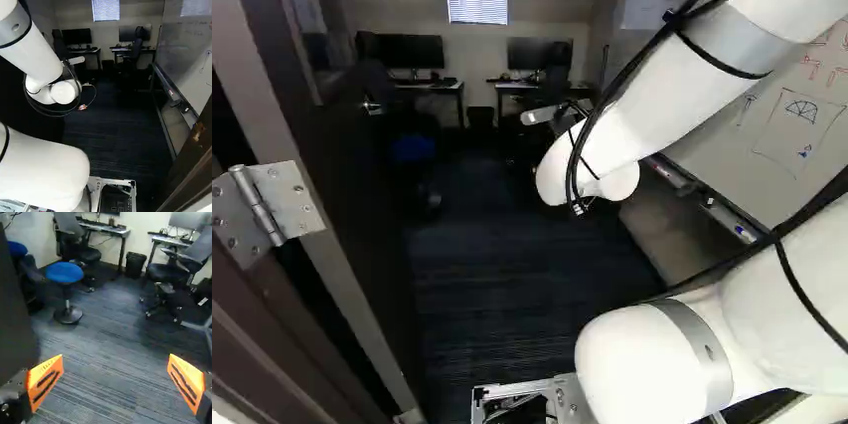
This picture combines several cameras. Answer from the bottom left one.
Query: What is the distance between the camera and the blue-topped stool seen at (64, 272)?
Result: about 4.1ft
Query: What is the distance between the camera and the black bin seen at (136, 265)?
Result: about 8.4ft
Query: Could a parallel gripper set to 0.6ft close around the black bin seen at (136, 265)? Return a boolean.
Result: false
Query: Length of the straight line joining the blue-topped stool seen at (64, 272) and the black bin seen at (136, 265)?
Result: about 5.5ft
